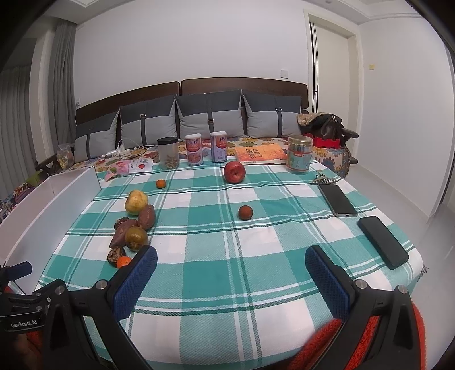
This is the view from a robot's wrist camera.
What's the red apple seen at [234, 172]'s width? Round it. around 0.07 metres
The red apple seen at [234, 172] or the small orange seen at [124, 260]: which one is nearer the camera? the small orange
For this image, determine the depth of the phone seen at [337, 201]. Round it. around 0.42 metres
